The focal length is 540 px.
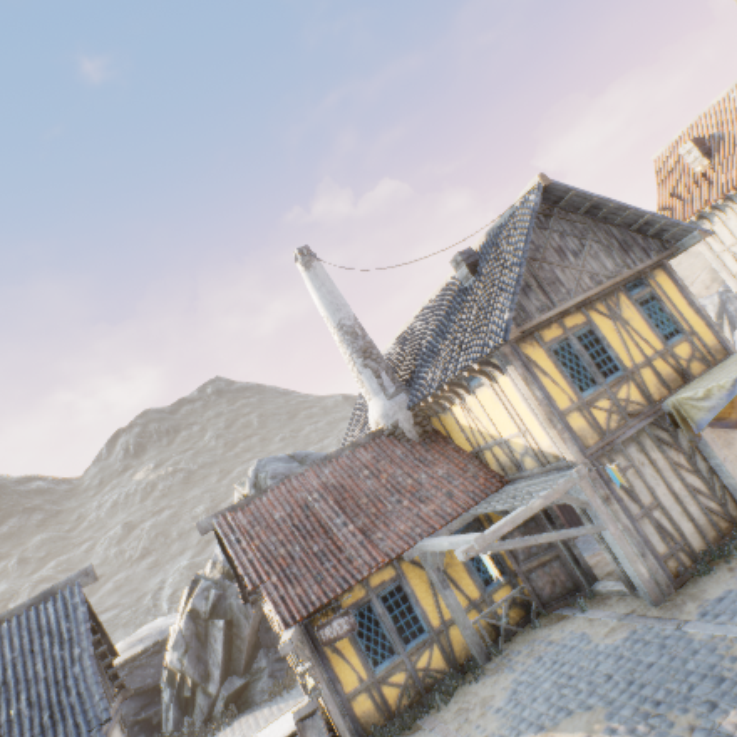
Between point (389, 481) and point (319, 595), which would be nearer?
point (319, 595)

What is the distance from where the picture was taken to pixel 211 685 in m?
18.6

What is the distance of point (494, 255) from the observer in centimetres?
1390

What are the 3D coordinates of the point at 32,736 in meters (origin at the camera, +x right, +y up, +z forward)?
(-6.11, -6.65, 9.36)

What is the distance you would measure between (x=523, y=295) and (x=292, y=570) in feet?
27.2

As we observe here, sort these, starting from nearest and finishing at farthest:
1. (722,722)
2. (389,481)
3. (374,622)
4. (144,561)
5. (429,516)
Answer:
(722,722)
(374,622)
(429,516)
(389,481)
(144,561)

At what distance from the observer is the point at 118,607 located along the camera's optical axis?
52.5 meters

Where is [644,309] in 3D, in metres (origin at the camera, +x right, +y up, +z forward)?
(6.66, 1.49, 13.93)

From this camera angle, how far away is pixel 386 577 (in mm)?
12878

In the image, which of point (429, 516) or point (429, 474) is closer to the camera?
point (429, 516)

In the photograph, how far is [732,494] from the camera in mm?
12781

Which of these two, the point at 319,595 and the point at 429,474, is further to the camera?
the point at 429,474

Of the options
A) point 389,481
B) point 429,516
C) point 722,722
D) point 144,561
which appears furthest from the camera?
point 144,561

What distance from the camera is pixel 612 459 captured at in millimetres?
12135

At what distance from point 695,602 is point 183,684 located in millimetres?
17081

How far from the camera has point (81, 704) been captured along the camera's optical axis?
31.9 ft

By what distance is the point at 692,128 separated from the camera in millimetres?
20685

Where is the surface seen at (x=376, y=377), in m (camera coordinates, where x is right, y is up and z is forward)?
(0.14, -0.25, 16.37)

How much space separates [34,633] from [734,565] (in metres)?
14.3

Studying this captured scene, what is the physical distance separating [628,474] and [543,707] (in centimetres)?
493

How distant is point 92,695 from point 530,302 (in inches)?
474

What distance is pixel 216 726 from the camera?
57.6 ft

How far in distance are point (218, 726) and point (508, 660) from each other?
10.8m
